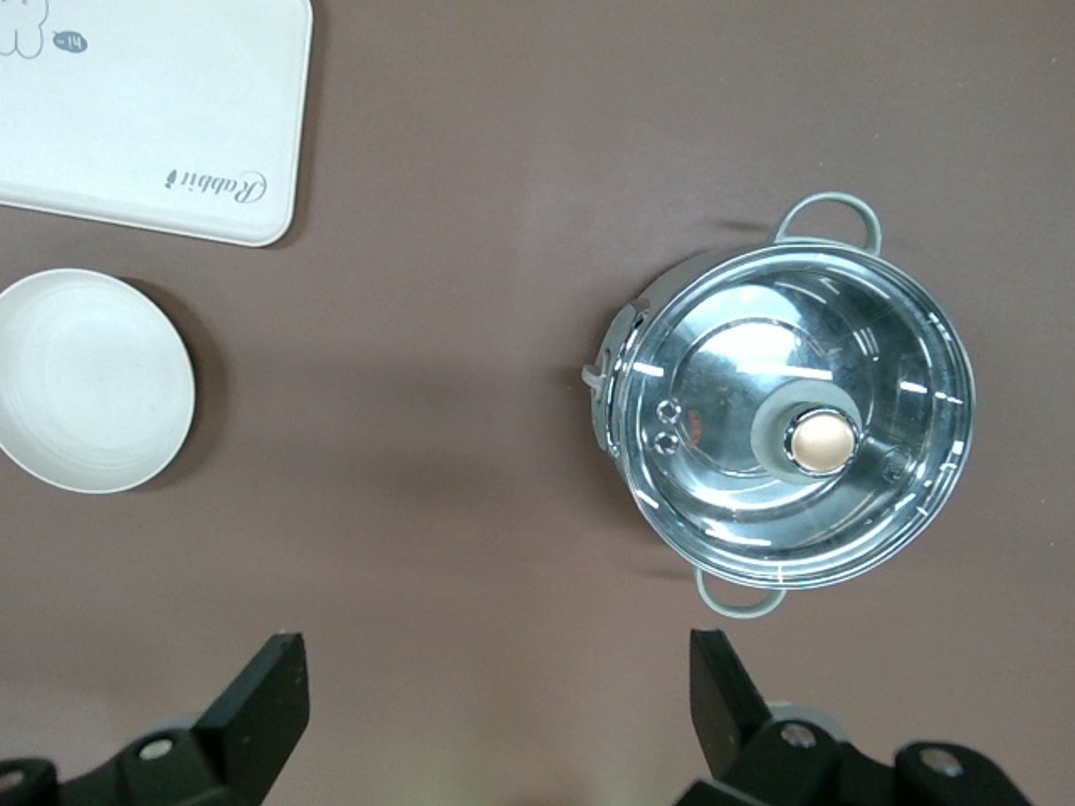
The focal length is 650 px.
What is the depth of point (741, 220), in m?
0.54
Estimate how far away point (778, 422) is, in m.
0.40
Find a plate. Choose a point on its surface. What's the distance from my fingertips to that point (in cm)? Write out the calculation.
Where the fingertips would meet: at (498, 642), depth ~ 16.4 cm
Plate: at (94, 365), depth ~ 58.2 cm
Ahead = object depth - fingertip depth = 58.2 - 16.4 = 41.8 cm
Right of the fingertips ~ -39.3 cm
Down from the fingertips ~ -9.6 cm
Straight-line distance = sqrt(ahead**2 + right**2 + down**2) = sqrt(41.8**2 + (-39.3)**2 + (-9.6)**2) = 58.2 cm
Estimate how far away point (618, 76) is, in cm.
52.8
